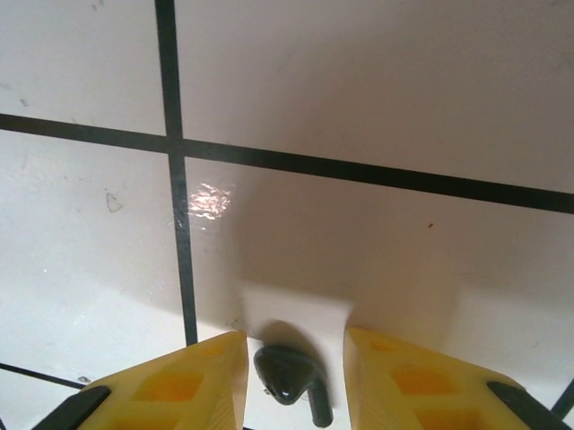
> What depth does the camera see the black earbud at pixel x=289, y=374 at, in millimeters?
Around 92 mm.
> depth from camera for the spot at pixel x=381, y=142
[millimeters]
Around 67 mm.
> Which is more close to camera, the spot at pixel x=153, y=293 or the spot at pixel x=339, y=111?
The spot at pixel x=339, y=111.
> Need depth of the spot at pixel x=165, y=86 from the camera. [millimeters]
Around 71 mm.
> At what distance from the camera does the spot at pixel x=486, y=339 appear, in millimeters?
Around 83 mm.
